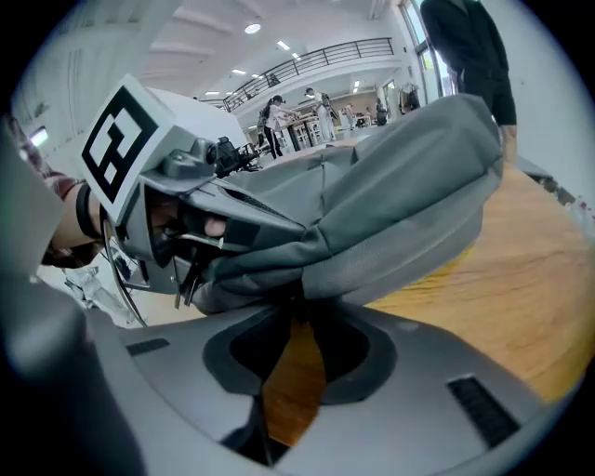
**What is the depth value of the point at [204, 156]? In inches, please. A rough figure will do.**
approx. 4 in

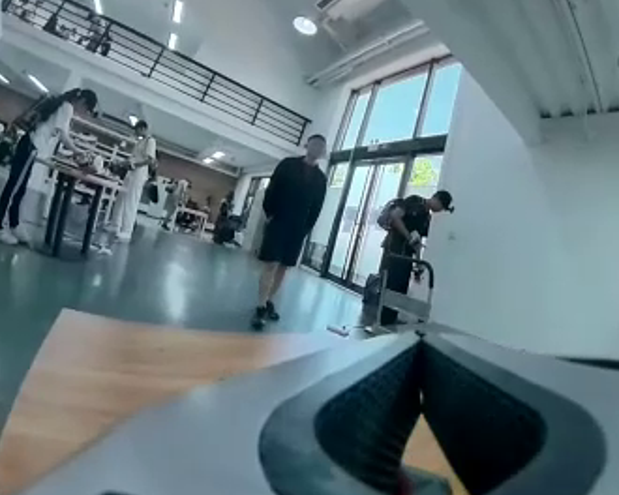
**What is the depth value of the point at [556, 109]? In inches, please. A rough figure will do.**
approx. 72 in

